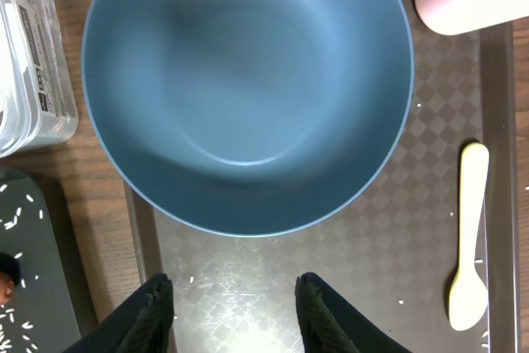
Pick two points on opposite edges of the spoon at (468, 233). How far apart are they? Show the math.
Actual span ≈ 15.9 cm
Edge pixels: (468, 329), (469, 144)
Span in pixels = √((469 - 468)² + (329 - 144)²) = 185 px
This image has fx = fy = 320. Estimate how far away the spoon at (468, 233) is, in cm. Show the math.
Distance = focal length × actual span / span in pixels = 320 × 15.9 / 185 = 27.5 cm
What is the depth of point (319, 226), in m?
0.255
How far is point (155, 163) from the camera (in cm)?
21.8
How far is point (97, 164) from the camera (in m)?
0.239
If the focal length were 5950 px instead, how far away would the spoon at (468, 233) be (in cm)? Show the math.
Distance = focal length × actual span / span in pixels = 5950 × 15.9 / 185 = 511.4 cm
